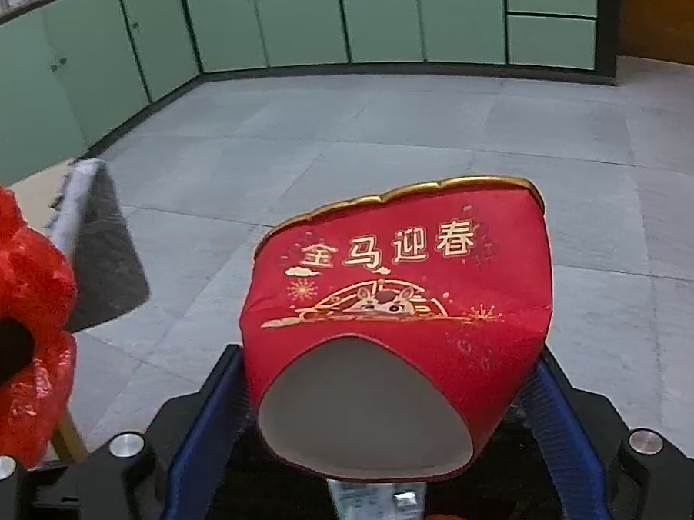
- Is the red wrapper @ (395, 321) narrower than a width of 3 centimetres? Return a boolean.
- False
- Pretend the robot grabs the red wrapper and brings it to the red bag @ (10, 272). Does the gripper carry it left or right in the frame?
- Left
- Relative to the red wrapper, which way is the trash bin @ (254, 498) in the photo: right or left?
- Left
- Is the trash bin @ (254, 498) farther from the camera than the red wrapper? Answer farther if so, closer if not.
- Farther
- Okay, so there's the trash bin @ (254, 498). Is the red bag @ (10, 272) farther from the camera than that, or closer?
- Closer
